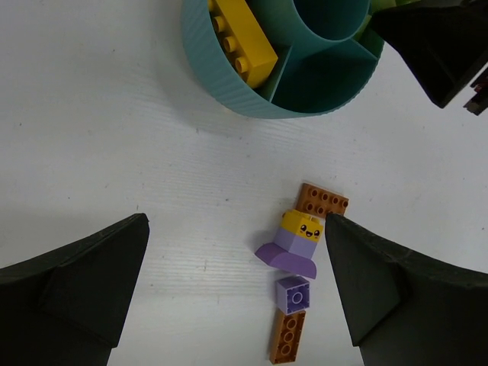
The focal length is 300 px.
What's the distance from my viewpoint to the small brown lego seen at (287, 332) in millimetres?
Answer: Its depth is about 343 millimetres.
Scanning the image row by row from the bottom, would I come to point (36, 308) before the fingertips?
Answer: Yes.
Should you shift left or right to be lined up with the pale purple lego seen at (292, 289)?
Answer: Looks like right.
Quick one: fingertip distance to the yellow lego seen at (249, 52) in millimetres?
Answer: Estimated at 106 millimetres.
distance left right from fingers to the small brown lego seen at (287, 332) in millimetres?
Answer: For the small brown lego seen at (287, 332): 53 millimetres to the right.
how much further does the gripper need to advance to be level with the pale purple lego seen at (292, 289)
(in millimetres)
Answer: Approximately 38 millimetres.
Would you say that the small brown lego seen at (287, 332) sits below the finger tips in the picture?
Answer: Yes.
